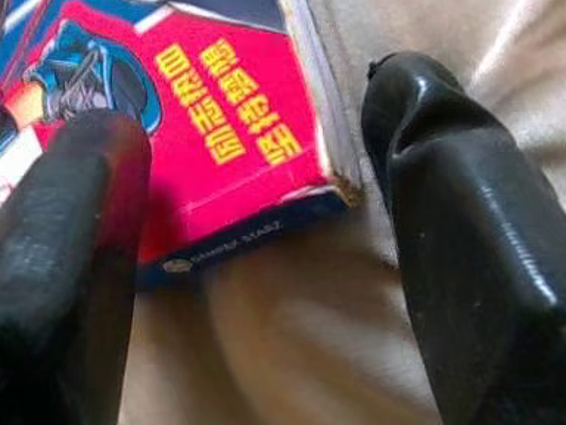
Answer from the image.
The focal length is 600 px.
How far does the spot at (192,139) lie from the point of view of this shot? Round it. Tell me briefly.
It's 10 cm away.
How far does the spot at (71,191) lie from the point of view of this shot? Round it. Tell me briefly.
It's 6 cm away.
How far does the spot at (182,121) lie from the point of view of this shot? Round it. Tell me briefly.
It's 11 cm away.
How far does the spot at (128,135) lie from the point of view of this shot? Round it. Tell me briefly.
It's 9 cm away.
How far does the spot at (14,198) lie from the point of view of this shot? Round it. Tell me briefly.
It's 6 cm away.
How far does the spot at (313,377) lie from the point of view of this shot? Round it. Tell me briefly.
It's 10 cm away.
